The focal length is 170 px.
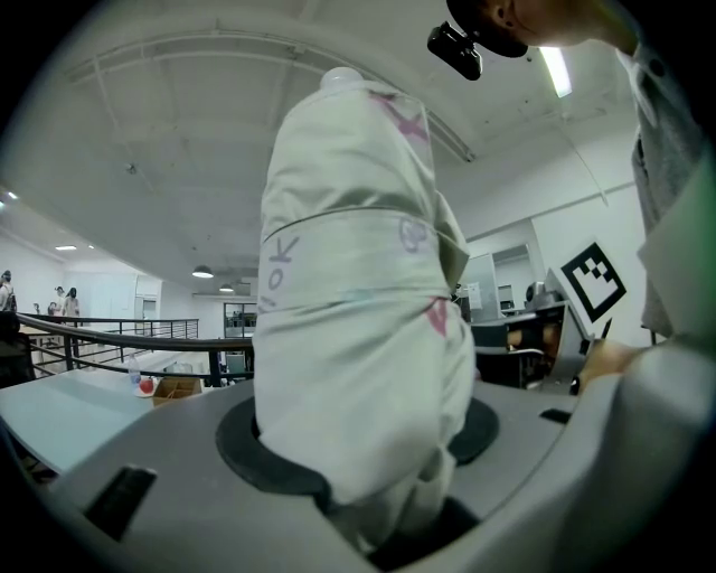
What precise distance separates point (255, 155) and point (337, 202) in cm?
335.0

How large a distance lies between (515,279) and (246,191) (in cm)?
673.2

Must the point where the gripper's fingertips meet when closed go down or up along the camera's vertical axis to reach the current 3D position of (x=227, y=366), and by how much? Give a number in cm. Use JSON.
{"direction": "down", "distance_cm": 348.2}

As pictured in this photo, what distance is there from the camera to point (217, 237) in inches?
148.47

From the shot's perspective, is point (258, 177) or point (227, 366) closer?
point (258, 177)

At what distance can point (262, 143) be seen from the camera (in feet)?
6.304

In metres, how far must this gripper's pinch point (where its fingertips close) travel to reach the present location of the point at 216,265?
6.986

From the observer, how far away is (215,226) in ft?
11.077

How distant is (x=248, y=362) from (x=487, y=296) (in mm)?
9631

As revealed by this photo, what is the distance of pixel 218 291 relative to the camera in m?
5.534

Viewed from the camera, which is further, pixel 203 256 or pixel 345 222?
pixel 203 256

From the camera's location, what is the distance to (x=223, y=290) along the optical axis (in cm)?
542.1

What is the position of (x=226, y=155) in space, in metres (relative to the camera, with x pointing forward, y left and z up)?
(1.899, 2.131, 2.139)

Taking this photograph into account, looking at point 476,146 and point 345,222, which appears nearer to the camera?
point 345,222

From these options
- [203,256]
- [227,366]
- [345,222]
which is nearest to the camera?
[345,222]

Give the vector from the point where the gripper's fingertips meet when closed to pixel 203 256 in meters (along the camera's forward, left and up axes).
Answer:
(4.125, 4.951, 1.003)

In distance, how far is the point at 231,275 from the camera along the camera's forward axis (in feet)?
17.231

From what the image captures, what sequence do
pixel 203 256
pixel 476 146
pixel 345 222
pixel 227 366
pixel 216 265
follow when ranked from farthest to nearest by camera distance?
pixel 227 366
pixel 216 265
pixel 203 256
pixel 476 146
pixel 345 222

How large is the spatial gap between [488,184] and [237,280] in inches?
292.00

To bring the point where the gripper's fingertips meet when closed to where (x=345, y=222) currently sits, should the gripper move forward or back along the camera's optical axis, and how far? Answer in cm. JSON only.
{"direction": "back", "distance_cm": 4.1}

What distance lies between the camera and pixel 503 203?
191.2 centimetres

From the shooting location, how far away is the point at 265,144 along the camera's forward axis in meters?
1.956

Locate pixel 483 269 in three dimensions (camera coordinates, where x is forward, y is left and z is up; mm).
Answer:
(3885, -3356, 464)

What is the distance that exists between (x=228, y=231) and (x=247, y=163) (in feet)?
7.290

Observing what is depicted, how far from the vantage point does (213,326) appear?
17.950 ft

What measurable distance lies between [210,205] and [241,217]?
766 millimetres

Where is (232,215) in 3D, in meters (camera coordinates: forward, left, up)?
(3.259, 2.954, 1.674)
